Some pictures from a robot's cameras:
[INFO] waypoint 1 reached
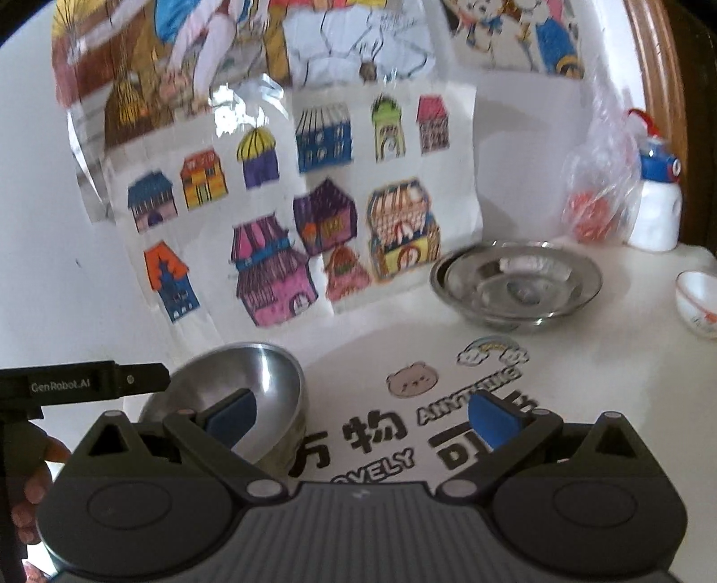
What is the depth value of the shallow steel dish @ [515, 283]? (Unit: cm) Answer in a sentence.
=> The depth is 31.6 centimeters.
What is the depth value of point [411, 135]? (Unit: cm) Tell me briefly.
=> 29.7 centimeters, roughly.
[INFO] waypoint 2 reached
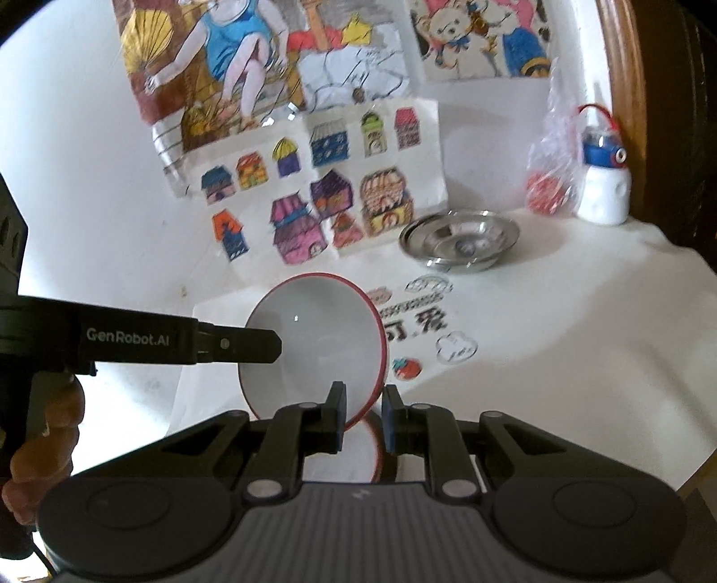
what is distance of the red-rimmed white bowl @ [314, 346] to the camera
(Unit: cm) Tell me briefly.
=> Somewhere near 17.9 centimeters.
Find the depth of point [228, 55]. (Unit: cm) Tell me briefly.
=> 31.1 centimeters or so.
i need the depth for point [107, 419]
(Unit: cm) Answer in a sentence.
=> I'd say 60.1 centimeters.
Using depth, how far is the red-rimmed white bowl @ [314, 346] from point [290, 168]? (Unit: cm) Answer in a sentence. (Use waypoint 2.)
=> It's about 33.6 centimeters.
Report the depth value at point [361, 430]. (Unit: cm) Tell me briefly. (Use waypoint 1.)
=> Roughly 21.8 centimeters from the viewpoint.
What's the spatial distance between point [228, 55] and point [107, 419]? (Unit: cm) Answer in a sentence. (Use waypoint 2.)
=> That's roughly 79.9 centimeters.
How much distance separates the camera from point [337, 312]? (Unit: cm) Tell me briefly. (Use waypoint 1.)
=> About 35.2 centimeters from the camera.
